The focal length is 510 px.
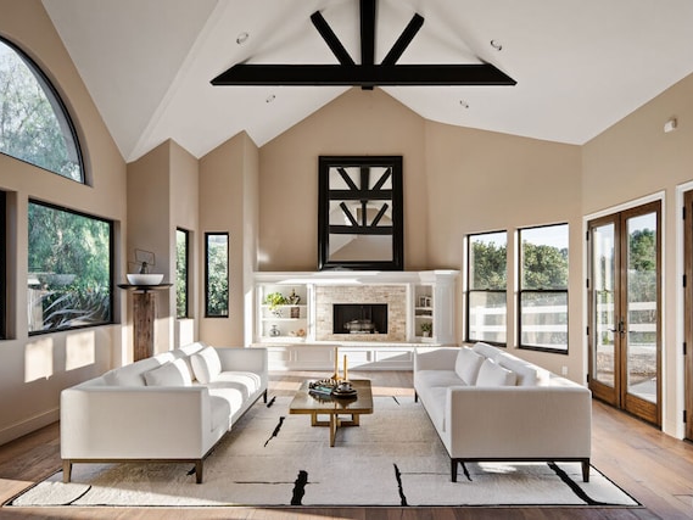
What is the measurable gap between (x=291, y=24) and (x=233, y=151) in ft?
8.60

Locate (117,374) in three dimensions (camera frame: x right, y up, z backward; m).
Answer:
(-1.68, -0.84, -3.83)

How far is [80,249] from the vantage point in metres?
5.73

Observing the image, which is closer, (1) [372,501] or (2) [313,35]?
(1) [372,501]

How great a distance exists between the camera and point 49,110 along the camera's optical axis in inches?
204

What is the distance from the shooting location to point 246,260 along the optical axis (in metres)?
7.87

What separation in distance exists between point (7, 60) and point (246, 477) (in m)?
4.13

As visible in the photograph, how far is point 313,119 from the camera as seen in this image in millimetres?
8655

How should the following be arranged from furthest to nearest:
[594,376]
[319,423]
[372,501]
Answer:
[594,376]
[319,423]
[372,501]

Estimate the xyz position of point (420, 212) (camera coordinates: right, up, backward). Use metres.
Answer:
(1.25, 0.80, -8.58)

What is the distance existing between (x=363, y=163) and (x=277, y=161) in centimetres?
146

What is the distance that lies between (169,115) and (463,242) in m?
4.57

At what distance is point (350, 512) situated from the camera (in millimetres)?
3079

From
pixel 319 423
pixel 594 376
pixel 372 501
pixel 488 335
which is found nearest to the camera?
pixel 372 501

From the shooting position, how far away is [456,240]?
8.09 meters

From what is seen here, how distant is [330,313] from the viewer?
8.44 m

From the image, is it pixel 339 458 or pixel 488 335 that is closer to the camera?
pixel 339 458

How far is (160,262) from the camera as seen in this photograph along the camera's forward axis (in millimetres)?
6548

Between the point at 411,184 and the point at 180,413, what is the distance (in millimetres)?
5996

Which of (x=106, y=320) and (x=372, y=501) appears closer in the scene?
(x=372, y=501)

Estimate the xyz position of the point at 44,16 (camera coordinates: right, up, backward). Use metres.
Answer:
(-2.79, 2.25, -4.83)

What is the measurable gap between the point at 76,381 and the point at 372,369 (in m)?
4.04

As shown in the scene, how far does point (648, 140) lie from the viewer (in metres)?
4.86
